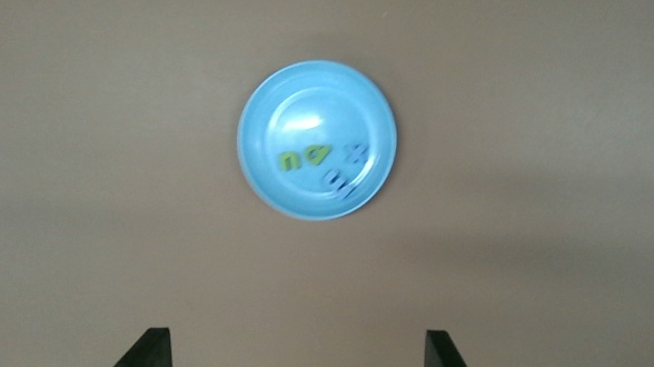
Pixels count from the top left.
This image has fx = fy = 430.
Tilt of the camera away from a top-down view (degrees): 8
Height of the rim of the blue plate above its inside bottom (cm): 2.3
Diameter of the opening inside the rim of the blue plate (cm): 18.9
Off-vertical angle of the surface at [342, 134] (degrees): 89
